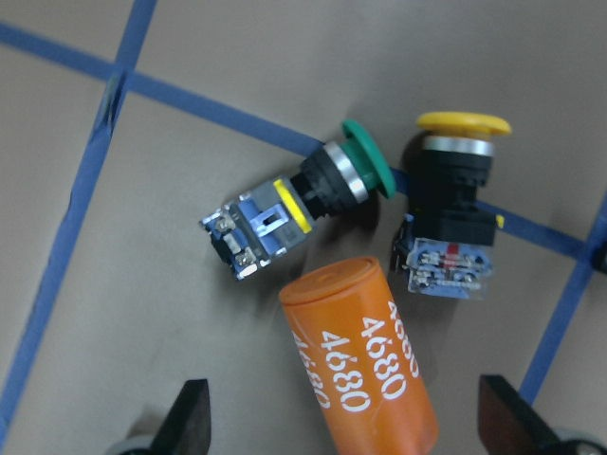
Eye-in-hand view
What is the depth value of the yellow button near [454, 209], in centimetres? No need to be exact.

approximately 18 centimetres

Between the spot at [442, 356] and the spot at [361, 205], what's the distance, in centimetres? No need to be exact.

approximately 9 centimetres

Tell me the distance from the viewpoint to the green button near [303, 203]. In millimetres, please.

approximately 182 millimetres

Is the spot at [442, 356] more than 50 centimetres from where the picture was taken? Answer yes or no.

no

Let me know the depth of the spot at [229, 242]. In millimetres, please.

approximately 178 millimetres

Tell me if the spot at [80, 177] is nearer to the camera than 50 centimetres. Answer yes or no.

yes

